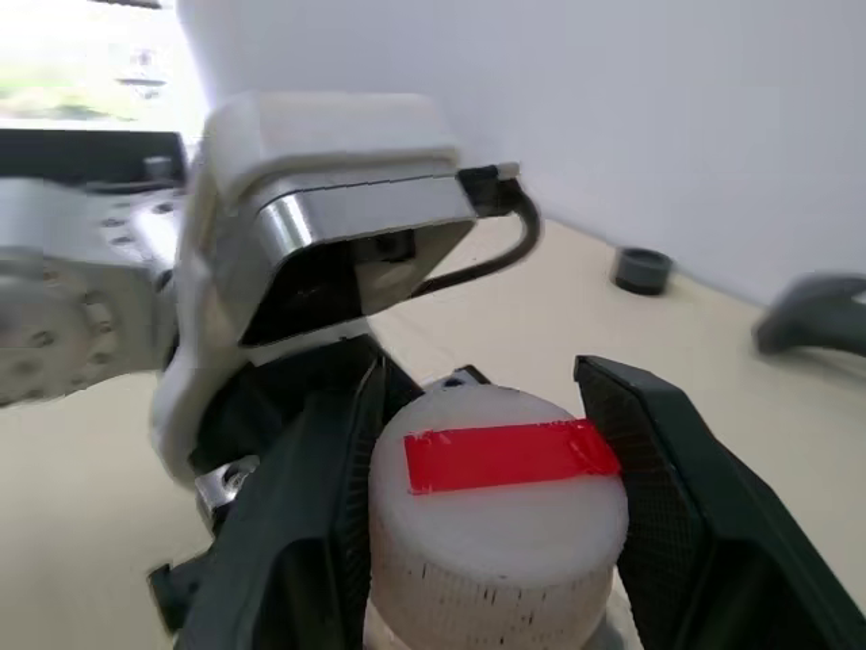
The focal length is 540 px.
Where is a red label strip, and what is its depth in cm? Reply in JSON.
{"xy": [455, 459], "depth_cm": 7.7}
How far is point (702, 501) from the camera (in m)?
0.063
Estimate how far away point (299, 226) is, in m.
0.080
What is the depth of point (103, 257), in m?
0.163
